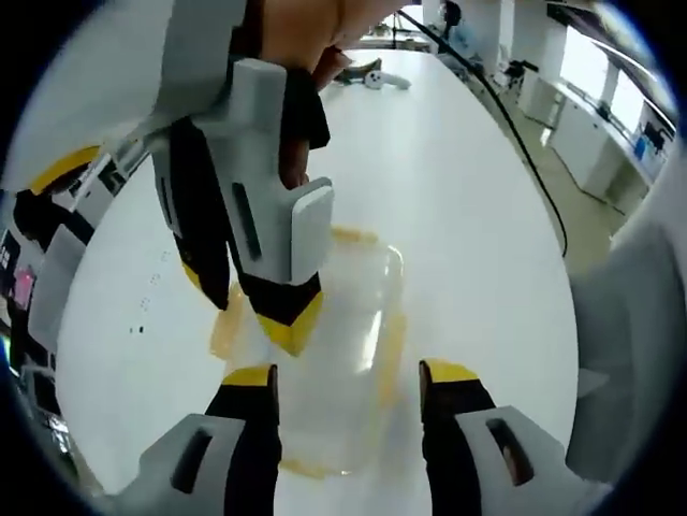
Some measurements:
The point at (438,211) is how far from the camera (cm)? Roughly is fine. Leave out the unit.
27
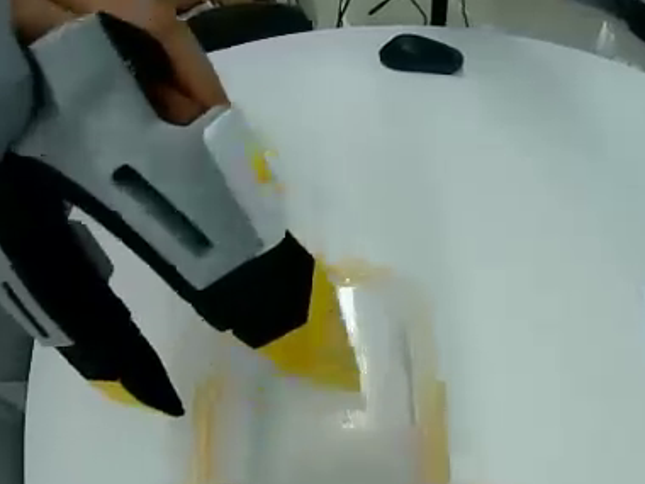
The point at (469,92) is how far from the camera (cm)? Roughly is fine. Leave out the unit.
37
